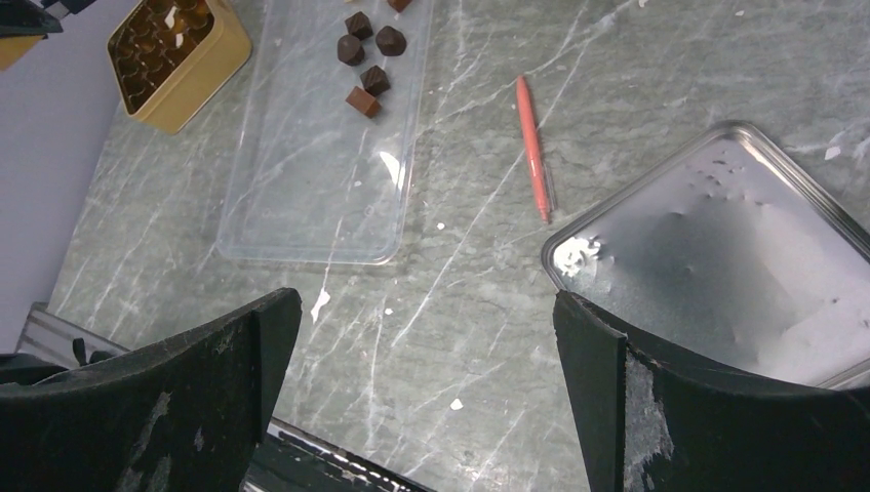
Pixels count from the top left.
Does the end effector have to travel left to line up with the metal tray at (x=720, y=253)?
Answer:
no
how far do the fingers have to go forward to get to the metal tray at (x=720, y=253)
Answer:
Looks like 12 cm.
